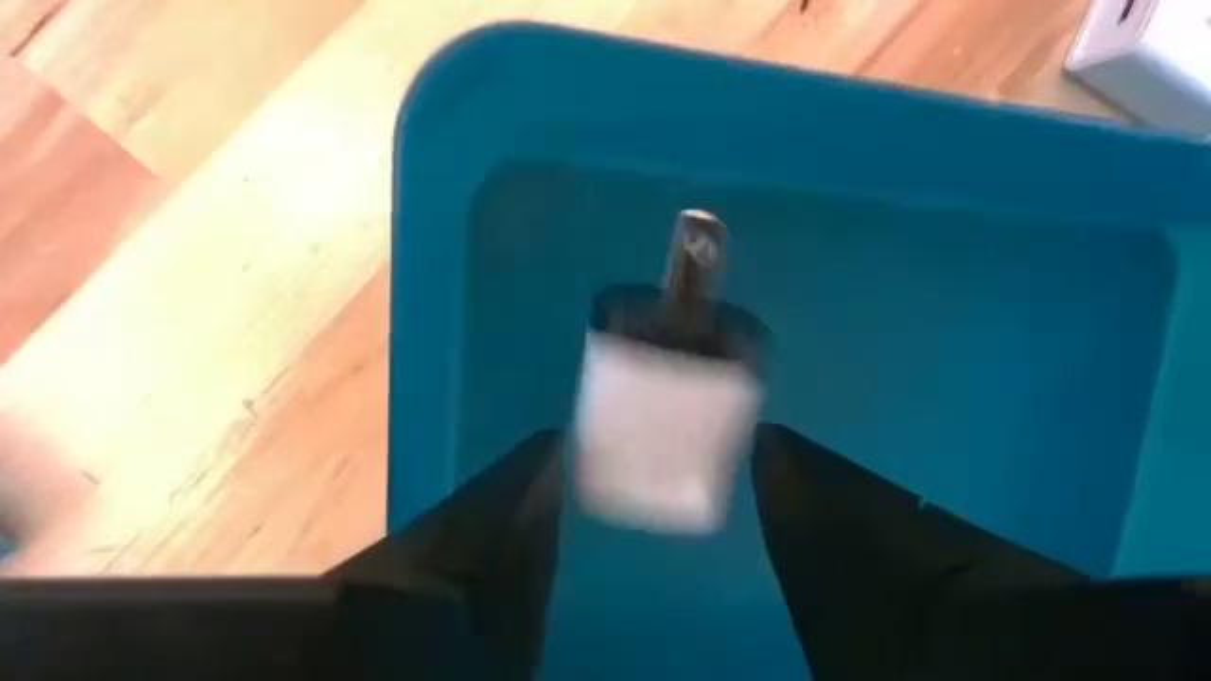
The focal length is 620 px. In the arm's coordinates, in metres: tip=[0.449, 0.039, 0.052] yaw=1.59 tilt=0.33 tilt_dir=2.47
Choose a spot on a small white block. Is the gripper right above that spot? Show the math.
Small white block: at (661, 417)
Going straight down, the gripper lands at: (666, 453)
Offset right in the picture ≈ -0.005 m
Offset up in the picture ≈ 0.009 m
Picture right, in the arm's axes = (cos(yaw), sin(yaw)) = (cos(1.59), sin(1.59)) = (-0.019, 1.000)
Picture up, in the arm's axes = (-sin(yaw), cos(yaw)) = (-1.000, -0.019)
Move = offset right * picture right + offset up * picture up = -0.005 * (-0.019, 1.000) + 0.009 * (-1.000, -0.019) = (-0.009, -0.005) m
New position = tip + move = (0.449, 0.039) + (-0.009, -0.005) = (0.440, 0.034) m
Distance to move = sqrt((-0.009)^2 + (-0.005)^2) = 0.010 m
Lined up (within 0.02 m)? 0.010 < 0.02, so yes
